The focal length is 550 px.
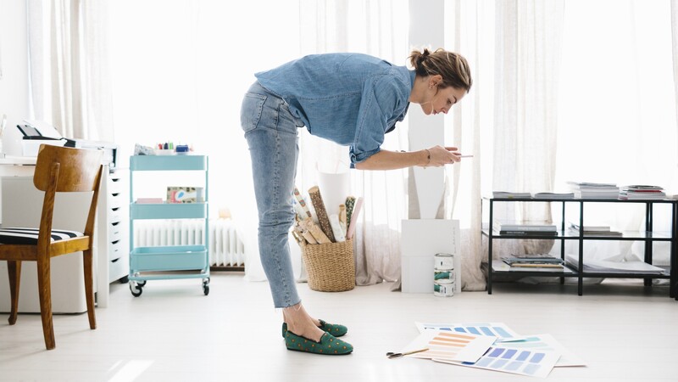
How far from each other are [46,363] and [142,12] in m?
2.38

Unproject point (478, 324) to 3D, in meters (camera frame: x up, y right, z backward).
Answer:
(-0.55, 0.57, -2.25)

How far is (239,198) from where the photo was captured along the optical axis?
334cm

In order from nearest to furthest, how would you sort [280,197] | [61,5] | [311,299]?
[280,197] → [311,299] → [61,5]

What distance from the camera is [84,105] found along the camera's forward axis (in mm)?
3328

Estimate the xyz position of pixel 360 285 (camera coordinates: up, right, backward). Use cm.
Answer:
(-54, 12, -314)

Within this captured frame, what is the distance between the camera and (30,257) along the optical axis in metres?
1.99

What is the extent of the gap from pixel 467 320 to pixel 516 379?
0.68 m

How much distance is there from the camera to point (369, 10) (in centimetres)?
319

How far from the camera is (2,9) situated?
3.11 meters

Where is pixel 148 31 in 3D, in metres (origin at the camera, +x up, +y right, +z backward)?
(1.00, -1.20, -3.47)

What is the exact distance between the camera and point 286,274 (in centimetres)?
187

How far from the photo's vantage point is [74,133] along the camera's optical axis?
10.9 ft

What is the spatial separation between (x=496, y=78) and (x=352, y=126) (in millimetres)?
1652

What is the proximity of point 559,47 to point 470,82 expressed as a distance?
63.7 inches

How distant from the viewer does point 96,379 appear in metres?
1.68

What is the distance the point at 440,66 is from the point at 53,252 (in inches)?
60.3

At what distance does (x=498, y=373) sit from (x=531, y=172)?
5.50 ft

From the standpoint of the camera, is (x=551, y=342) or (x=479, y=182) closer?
(x=551, y=342)

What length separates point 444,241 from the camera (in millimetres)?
2984

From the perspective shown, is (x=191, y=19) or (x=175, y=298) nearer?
(x=175, y=298)

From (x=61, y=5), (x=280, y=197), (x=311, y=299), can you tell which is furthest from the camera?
(x=61, y=5)
